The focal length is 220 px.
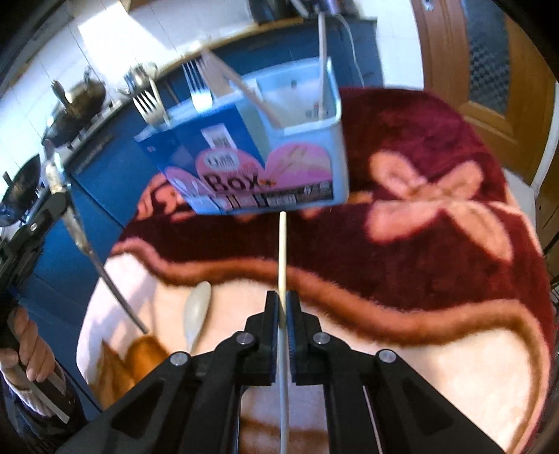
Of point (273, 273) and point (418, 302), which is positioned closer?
point (418, 302)

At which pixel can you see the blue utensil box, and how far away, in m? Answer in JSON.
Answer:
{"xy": [245, 154], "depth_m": 0.148}

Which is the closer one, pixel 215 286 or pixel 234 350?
pixel 234 350

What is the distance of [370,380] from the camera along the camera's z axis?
0.204 ft

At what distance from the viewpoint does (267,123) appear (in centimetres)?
12.6

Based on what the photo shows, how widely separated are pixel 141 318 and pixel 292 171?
213 mm

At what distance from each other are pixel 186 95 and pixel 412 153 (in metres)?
0.615

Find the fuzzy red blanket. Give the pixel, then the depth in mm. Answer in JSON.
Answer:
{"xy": [437, 147], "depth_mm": 182}

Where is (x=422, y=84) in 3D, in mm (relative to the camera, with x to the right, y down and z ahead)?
(867, -959, 806)

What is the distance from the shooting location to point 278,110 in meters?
0.169

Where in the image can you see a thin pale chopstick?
[282,251]

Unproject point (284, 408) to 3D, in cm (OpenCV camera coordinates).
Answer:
(0.3, 9.2, 9.3)

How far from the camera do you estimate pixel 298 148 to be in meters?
0.142

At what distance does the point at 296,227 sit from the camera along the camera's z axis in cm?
18.4

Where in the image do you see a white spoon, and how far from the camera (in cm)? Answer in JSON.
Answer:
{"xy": [197, 311], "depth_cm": 16.5}

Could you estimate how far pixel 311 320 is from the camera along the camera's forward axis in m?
0.095

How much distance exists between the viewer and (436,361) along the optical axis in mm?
90

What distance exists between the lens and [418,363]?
9.5 centimetres

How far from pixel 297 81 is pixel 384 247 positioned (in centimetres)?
15.5

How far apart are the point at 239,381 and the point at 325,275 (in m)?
0.103

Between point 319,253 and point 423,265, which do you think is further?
point 319,253
